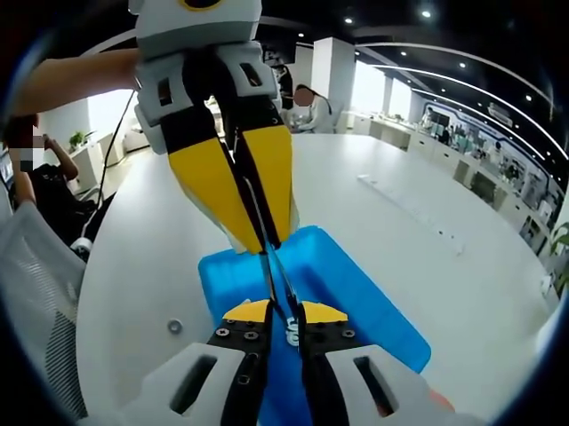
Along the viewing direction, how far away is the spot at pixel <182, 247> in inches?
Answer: 8.5 in
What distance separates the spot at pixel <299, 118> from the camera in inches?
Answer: 81.6 in
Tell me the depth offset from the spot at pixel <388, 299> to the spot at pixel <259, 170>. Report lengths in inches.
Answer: -1.9 in
